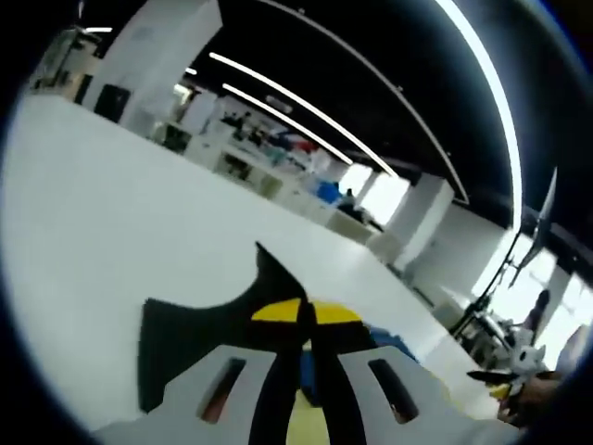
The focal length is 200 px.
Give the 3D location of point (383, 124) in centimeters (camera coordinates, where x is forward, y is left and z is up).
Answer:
(356.9, -165.5, 195.0)

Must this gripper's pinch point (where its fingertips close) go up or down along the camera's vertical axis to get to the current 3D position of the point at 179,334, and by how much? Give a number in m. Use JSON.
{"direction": "down", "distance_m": 0.074}

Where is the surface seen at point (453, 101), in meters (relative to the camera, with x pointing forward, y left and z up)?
(1.681, -1.971, 1.533)

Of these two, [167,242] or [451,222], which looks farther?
[451,222]

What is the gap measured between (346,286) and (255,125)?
5.715m

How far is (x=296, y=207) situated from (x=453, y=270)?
3.858 metres

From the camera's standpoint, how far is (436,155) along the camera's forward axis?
316.9 centimetres

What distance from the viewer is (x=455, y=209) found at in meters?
3.950

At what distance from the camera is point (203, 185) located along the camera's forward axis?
1.881ft

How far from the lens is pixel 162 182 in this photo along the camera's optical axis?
16.16 inches

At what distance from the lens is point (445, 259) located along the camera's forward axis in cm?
366.3

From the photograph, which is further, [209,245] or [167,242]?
[209,245]

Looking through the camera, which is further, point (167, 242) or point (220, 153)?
point (220, 153)

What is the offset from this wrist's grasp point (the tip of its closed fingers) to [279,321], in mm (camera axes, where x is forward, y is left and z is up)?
(-44, 9, 4)

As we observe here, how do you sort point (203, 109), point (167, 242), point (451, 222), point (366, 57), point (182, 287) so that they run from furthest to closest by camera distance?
point (451, 222)
point (366, 57)
point (203, 109)
point (167, 242)
point (182, 287)

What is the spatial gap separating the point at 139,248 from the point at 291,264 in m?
0.325

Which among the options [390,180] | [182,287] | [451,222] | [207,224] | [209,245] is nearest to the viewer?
[182,287]

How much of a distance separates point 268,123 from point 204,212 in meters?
5.677

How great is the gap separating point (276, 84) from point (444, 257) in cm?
558.3

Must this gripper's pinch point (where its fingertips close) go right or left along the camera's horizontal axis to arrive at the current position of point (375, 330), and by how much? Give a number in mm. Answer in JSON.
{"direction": "right", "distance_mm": 155}

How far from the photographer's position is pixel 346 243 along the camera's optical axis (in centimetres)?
98.2

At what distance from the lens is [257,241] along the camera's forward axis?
0.460m

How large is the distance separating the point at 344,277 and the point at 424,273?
446.8cm

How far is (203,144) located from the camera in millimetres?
1705

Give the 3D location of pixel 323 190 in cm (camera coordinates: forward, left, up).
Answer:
(262.6, -26.3, 36.6)

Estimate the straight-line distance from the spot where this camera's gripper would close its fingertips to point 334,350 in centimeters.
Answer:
6.7

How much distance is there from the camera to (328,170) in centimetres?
586.5
